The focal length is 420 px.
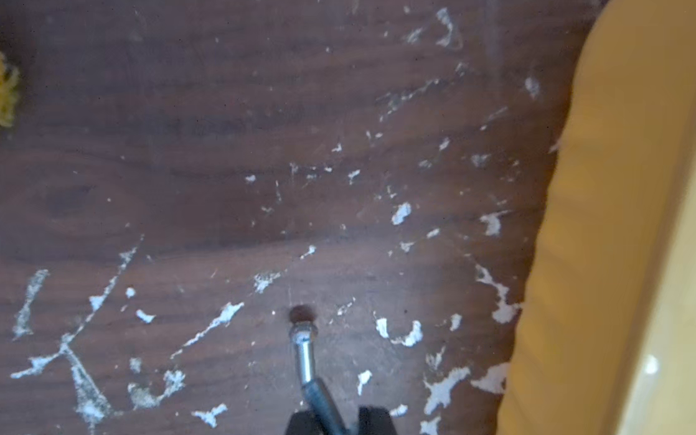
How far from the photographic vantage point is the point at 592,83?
11.7 centimetres

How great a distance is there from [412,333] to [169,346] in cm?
8.6

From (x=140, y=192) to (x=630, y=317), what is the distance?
133mm

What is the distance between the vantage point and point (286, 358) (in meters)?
0.15

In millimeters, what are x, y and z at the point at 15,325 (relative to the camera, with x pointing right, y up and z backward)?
(-113, -34, -138)

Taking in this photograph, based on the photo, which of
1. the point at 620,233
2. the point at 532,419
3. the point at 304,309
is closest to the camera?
the point at 620,233

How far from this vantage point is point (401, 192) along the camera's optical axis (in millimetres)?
140

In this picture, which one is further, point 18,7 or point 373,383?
point 373,383

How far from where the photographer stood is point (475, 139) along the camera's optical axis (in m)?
0.14

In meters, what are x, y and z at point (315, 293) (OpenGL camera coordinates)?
(-0.012, -0.024, -0.146)

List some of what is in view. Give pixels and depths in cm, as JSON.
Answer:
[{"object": "screw", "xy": [331, 425], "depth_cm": 9.7}]

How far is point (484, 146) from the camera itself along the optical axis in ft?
0.45

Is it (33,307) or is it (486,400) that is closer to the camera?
(33,307)

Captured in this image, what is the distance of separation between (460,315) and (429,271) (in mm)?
20

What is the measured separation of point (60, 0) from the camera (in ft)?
0.38

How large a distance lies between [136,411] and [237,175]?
0.09 m

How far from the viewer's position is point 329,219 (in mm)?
140

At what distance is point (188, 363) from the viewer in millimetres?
148
